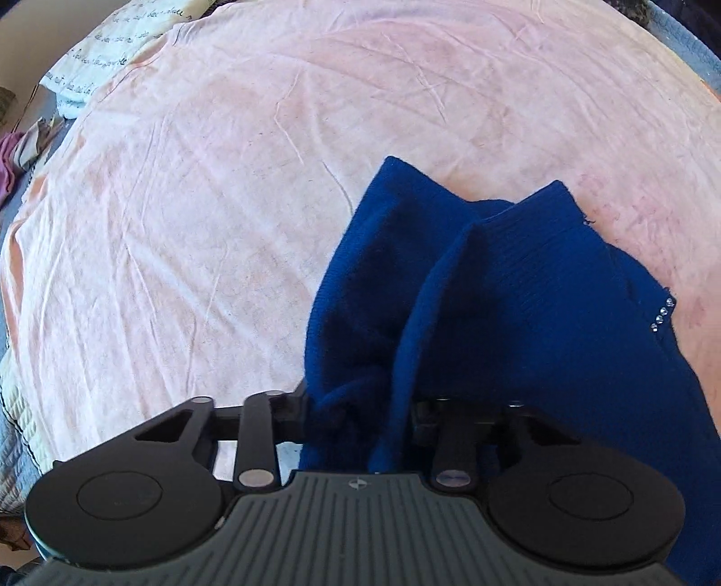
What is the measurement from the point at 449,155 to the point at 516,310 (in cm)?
13.1

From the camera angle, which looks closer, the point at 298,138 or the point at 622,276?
the point at 622,276

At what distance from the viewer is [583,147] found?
0.208 metres

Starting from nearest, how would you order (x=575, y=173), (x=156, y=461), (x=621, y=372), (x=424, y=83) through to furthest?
1. (x=156, y=461)
2. (x=621, y=372)
3. (x=575, y=173)
4. (x=424, y=83)

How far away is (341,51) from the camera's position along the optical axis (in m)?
0.266

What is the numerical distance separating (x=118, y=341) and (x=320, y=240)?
0.187 meters

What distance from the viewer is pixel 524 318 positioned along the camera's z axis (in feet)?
0.496

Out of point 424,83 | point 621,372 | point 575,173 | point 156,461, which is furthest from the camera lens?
point 424,83

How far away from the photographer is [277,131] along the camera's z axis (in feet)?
0.805

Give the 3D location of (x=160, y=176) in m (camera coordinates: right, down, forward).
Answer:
(-0.181, -0.117, 0.255)

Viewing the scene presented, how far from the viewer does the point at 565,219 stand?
15.4cm

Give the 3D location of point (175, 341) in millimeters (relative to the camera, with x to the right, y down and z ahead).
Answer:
(-131, 27, 217)

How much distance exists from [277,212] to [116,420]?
0.212 m

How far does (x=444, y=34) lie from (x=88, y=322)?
1.468ft

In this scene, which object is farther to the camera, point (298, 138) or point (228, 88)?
point (228, 88)

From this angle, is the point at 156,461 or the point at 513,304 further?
the point at 513,304

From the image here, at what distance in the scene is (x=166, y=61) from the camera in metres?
0.336

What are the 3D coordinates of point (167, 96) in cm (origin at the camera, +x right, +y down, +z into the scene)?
(-22.6, -24.6, 29.7)

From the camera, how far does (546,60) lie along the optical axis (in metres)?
0.235

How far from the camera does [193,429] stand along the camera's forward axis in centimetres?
7.2

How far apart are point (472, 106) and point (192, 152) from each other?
245mm

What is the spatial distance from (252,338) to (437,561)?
18.7cm

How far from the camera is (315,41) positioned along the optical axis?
28.0 centimetres
